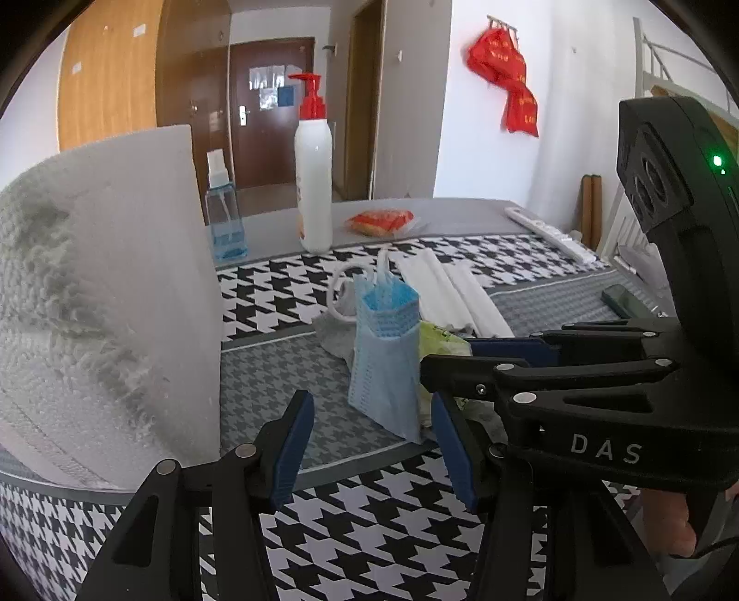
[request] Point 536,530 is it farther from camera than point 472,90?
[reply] no
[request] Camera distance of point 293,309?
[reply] about 232 mm
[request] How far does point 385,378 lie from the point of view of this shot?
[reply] about 127 mm
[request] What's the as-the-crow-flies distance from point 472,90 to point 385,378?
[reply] about 1448 mm
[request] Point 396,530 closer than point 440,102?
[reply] yes
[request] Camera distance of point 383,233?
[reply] about 331 mm
